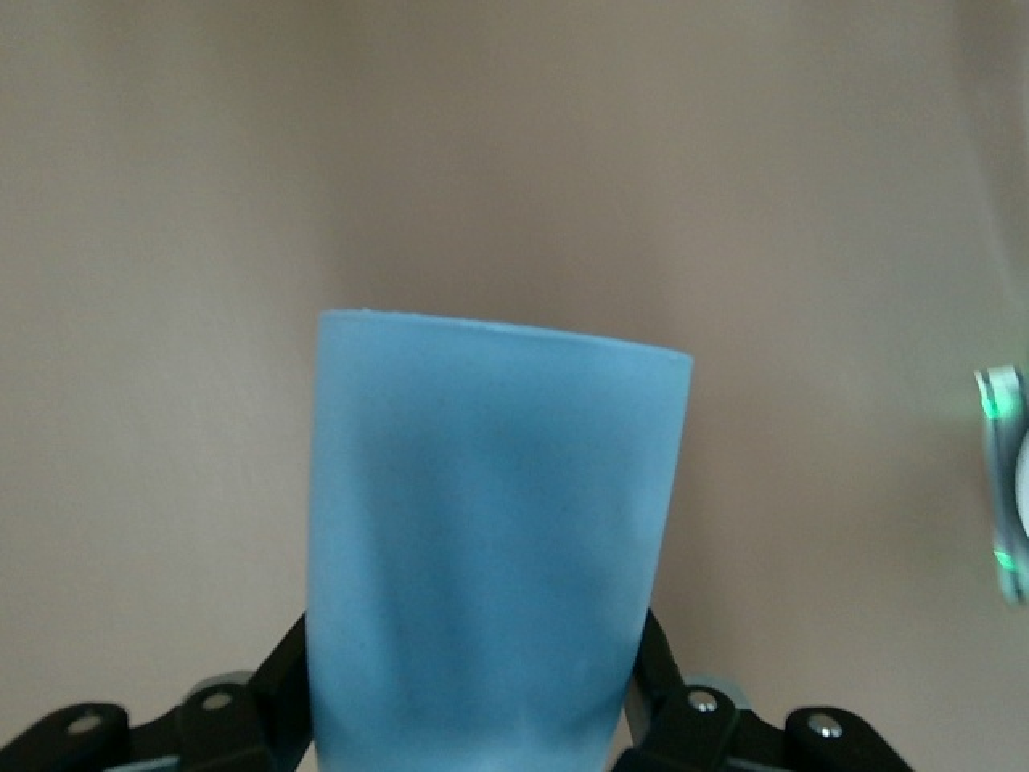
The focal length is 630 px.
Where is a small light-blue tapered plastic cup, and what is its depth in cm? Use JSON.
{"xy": [494, 459], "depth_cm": 10.3}
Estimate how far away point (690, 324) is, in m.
0.450
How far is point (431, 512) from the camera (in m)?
0.104
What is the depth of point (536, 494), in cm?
10.5
